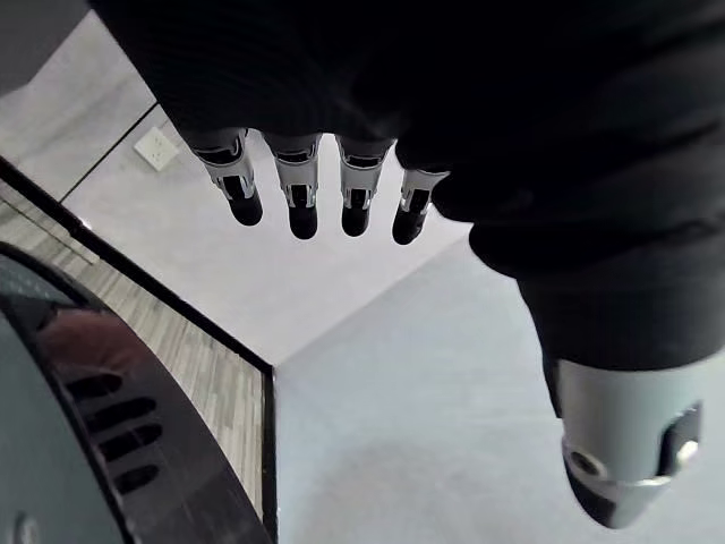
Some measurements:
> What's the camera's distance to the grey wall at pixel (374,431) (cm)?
93.9 centimetres.
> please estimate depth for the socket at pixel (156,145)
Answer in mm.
926 millimetres.
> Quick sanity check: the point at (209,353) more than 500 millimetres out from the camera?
Yes.
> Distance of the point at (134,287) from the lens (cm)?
105.5 centimetres.
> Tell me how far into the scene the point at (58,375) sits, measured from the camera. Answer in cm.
9.6 centimetres.
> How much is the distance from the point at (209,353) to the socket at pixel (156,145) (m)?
0.655 metres.
